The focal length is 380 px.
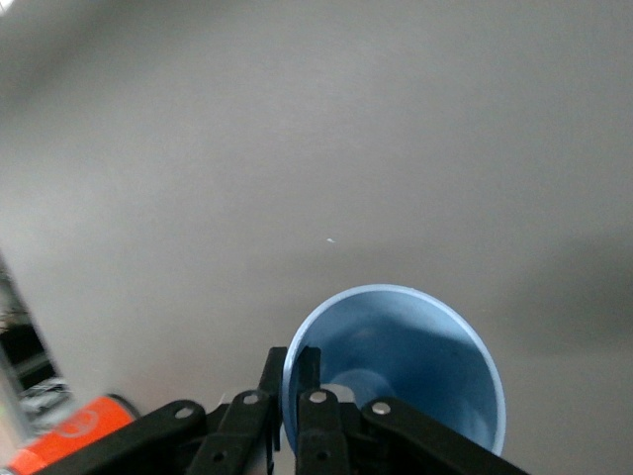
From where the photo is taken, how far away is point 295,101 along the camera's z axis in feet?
1.33

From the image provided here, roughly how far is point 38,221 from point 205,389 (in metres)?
0.50

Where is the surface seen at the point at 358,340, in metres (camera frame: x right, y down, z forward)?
(0.020, 0.050, 0.192)

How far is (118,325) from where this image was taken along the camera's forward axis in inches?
29.34

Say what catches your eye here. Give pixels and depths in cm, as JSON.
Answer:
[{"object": "light-blue cup", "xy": [406, 366], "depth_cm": 19.2}]

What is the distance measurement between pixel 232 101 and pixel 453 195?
0.27 m

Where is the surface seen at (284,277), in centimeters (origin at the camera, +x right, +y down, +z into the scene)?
(-4.5, 4.5, 48.9)

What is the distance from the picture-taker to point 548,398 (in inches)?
14.37

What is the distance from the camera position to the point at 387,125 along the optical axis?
0.36m

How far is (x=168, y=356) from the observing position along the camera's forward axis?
0.69 m

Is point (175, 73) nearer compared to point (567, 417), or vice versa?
point (567, 417)

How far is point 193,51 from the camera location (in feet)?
1.49

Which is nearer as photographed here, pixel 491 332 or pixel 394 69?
pixel 394 69

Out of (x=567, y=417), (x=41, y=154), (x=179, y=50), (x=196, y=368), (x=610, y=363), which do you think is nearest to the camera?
(x=610, y=363)

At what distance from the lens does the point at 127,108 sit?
1.779ft

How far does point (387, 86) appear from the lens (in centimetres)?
35.4

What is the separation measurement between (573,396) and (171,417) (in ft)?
1.25

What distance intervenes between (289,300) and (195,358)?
25.8 cm
